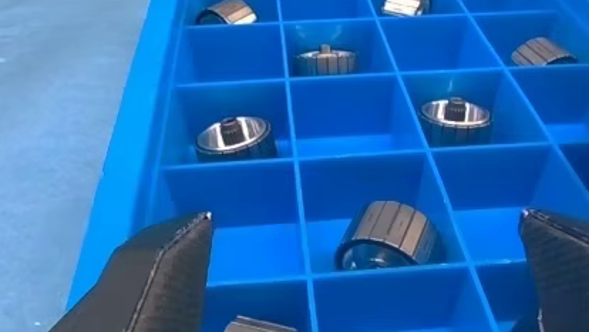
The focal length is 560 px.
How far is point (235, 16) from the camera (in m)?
0.311
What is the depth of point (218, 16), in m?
0.310
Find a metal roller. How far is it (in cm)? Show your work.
Location: (390, 234)
Edges: (343, 237), (435, 230)
Size in pixels = sqrt((435 - 343)**2 + (237 - 230)**2) = 92 px
Physical size ~ 3.2 cm
Depth = focal length * physical size / size in pixels = 560 * 3.2 / 92 = 19.5 cm
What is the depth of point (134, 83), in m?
0.223
